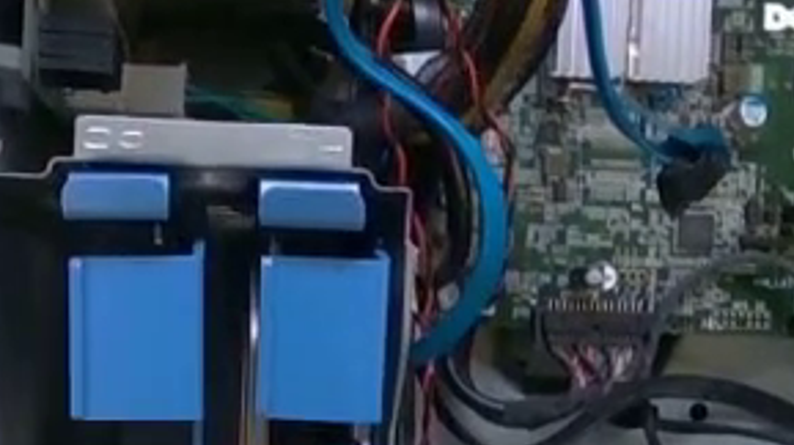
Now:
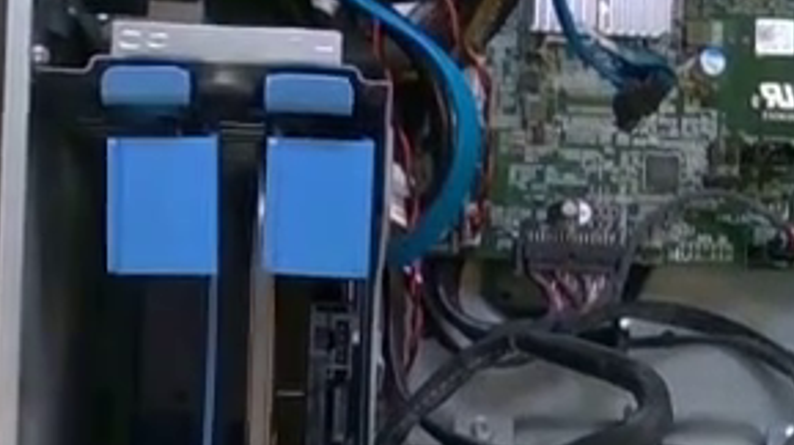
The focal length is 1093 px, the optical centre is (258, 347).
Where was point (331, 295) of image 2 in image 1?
[335, 437]
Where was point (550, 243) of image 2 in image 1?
[572, 312]
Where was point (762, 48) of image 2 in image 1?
out of view
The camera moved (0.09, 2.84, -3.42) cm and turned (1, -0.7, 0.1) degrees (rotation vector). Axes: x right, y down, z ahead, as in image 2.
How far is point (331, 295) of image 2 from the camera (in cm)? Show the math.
Same point in image 1: (335, 437)
Lens distortion: small
With the camera's turn undone = (335, 437) rotated by (-1, 0.7, -0.1) degrees = (349, 456)
Disparity in y = 456 − 295 = 161 px
Pixels from centre = 456 − 347 = 109 px
Depth = (focal length × move down − pixels from centre × move ahead) / disparity = (1093 × 2.84 − 109 × (-3.42)) / 161 = (3104.12 − (-372.78)) / 161 = 3476.9 / 161 = 21.6 cm
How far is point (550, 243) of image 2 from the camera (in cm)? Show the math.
Same point in image 1: (572, 312)
Lens distortion: small
With the camera's turn undone = (572, 312) rotated by (-1, 0.7, -0.1) degrees = (586, 330)
Disparity in y = 330 − 243 = 87 px
Pixels from centre = 330 − 347 = -17 px
Depth = (focal length × move down − pixels from centre × move ahead) / disparity = (1093 × 2.84 − (-17) × (-3.42)) / 87 = (3104.12 − 58.14) / 87 = 3045.98 / 87 = 35.0 cm
